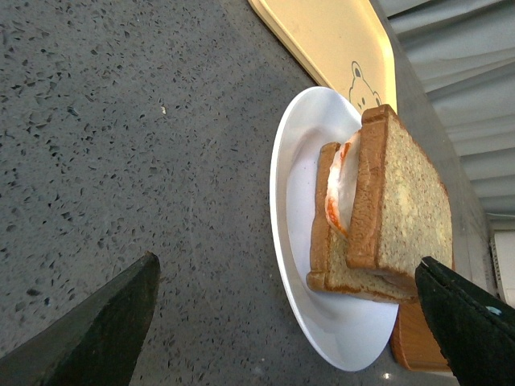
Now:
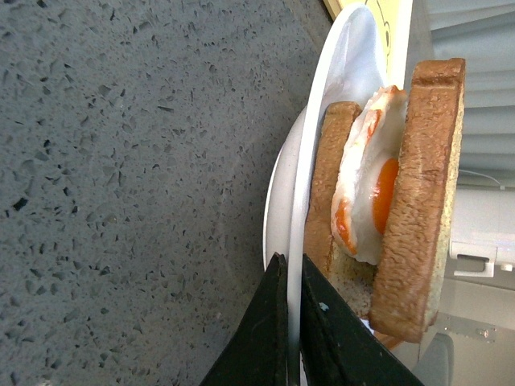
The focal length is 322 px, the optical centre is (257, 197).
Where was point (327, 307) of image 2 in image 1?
on the gripper
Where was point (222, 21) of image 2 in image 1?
[258, 103]
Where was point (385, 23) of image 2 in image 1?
[374, 93]
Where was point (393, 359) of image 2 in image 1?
on the gripper
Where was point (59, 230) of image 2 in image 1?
[191, 203]
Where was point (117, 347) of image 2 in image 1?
[216, 274]
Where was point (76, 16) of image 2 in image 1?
[195, 107]
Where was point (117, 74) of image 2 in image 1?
[211, 131]
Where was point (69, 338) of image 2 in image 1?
[195, 258]
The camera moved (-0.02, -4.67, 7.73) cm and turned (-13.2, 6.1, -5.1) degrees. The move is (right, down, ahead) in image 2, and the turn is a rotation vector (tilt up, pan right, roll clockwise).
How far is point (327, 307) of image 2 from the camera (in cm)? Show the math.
In image 1: it moves with the camera, so can't triangulate
Estimated depth ≈ 7.5 cm
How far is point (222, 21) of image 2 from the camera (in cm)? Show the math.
In image 1: (258, 103)
Lens distortion: small
Corrected for the turn = (258, 103) rotated by (13.2, -6.1, 5.1) degrees = (235, 13)
Disparity in x = 235 - 222 = 13 px
Pixels from centre = 235 - 257 = -22 px
Depth = (focal length × move right - pixels from centre × move ahead) / disparity = (322 × (-0.02) - (-22) × 7.73) / 13 = (-6.44 - (-170.06)) / 13 = 163.62 / 13 = 12.6 cm
